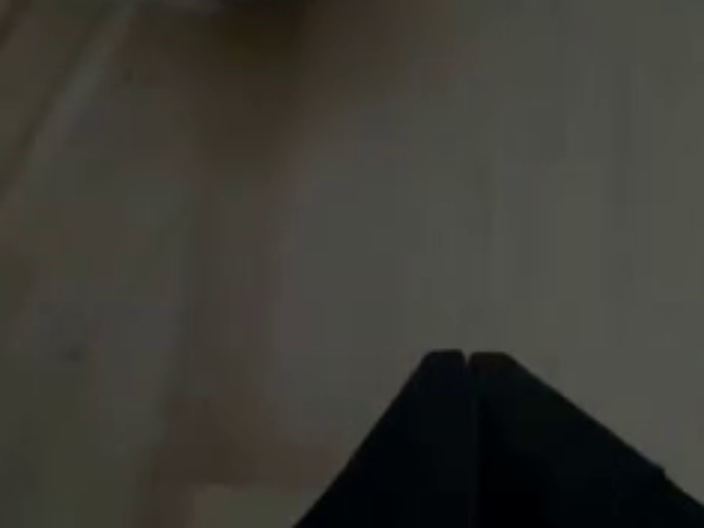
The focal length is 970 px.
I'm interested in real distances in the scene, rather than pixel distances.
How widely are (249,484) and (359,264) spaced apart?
1.54 inches

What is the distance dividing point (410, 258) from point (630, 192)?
0.042 metres

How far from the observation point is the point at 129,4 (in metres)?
0.165

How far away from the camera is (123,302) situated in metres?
0.153

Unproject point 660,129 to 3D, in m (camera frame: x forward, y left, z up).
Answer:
(0.174, -0.056, 0.025)

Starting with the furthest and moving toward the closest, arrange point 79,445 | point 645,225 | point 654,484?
1. point 645,225
2. point 79,445
3. point 654,484

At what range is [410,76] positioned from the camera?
0.169 meters

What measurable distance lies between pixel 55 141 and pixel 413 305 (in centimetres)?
6.4

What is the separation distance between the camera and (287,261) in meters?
0.158

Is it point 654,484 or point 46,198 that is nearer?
point 654,484

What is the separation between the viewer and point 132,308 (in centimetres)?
15.3

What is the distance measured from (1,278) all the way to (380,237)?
60mm

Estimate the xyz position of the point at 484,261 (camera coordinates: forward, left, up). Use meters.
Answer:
(0.163, -0.022, 0.001)

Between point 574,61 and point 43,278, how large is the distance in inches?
3.92

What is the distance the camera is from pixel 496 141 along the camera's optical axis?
169 millimetres

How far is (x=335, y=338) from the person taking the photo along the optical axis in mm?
157

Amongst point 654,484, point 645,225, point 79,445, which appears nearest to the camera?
point 654,484

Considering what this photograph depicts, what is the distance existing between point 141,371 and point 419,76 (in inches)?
2.72

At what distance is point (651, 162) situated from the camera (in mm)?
172

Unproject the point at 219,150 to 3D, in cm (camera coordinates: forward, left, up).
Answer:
(16.1, 2.2, 1.9)

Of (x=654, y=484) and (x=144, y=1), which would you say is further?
(x=144, y=1)

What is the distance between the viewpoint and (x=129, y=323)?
0.500 feet
